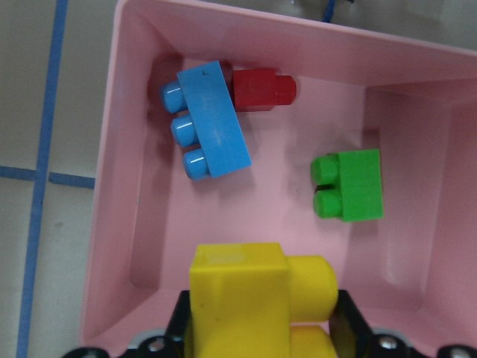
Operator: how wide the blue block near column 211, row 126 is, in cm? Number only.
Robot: 5.2
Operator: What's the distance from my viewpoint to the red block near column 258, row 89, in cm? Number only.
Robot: 28.0
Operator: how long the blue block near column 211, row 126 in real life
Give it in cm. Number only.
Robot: 8.4
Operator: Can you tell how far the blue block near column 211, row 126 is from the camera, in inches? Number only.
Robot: 10.5
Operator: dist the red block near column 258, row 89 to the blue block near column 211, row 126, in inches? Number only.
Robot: 2.0
